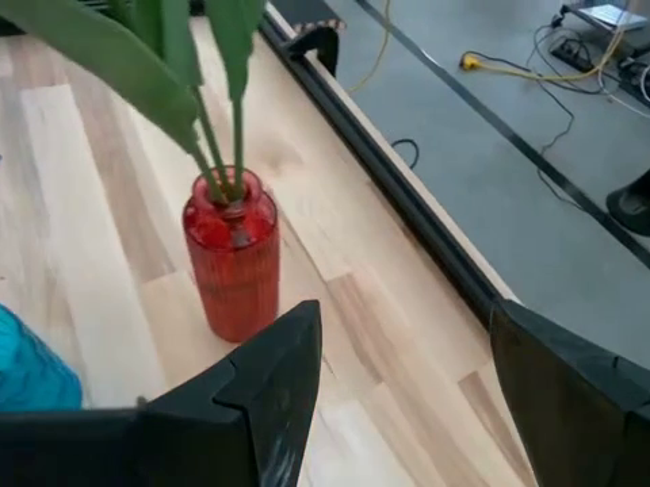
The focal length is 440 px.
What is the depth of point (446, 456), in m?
0.29
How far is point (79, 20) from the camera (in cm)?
10.0
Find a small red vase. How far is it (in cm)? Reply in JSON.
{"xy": [232, 257], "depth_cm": 23.3}
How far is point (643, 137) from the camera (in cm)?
227.9
